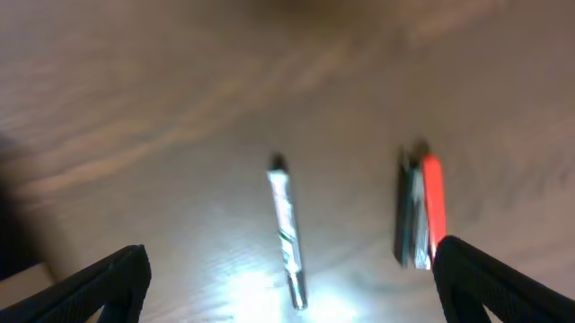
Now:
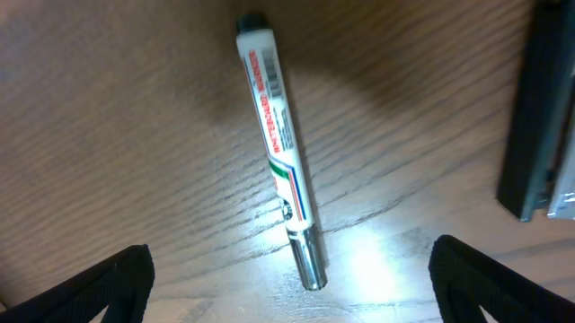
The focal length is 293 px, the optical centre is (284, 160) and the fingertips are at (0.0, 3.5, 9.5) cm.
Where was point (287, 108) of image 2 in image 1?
[293, 209]
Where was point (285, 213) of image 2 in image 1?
[285, 258]
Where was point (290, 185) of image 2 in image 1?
[291, 246]
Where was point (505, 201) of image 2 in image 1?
[396, 257]
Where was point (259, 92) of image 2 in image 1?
[280, 200]
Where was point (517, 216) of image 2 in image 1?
[401, 265]
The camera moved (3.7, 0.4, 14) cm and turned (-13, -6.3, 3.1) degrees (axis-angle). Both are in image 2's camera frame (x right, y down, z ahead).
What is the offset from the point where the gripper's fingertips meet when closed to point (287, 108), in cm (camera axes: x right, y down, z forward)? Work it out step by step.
Same point in image 1: (293, 209)
Lens distortion: small
Corrected for the turn = (293, 209) rotated by (13, 6.3, -3.1) degrees = (326, 141)
Disparity in x = 326 - 287 = 39 px
Pixels from centre = 326 - 284 = 42 px
Depth = (focal length * move right - pixels from centre * move ahead) / disparity = (293 * 3.7 - 42 * 14) / 39 = (1084.1 - 588) / 39 = 496.1 / 39 = 12.7 cm
Right of the camera = (x - centre x) * depth / focal length = (287 - 284) * 12.7 / 293 = 0.1 cm
Down from the camera = (y - centre y) * depth / focal length = (108 - 160) * 12.7 / 293 = -2.3 cm
From the fingertips = (right, down, depth) - fingertips = (0.1, -2.3, 12.7) - (0.0, 3.5, 9.5) = (0.1, -5.8, 3.2) cm
Between the fingers? no
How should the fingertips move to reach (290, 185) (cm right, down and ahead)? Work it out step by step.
Same point in image 1: (291, 246)
Lens distortion: small
Corrected for the turn = (291, 246) rotated by (13, 6.3, -3.1) degrees = (325, 176)
Disparity in x = 325 - 290 = 35 px
Pixels from centre = 325 - 284 = 41 px
Depth = (focal length * move right - pixels from centre * move ahead) / disparity = (293 * 3.7 - 41 * 14) / 35 = (1084.1 - 574) / 35 = 510.1 / 35 = 14.6 cm
Right of the camera = (x - centre x) * depth / focal length = (290 - 284) * 14.6 / 293 = 0.3 cm
Down from the camera = (y - centre y) * depth / focal length = (185 - 160) * 14.6 / 293 = 1.2 cm
From the fingertips = (right, down, depth) - fingertips = (0.3, 1.2, 14.6) - (0.0, 3.5, 9.5) = (0.3, -2.3, 5.1) cm
Between the fingers? no
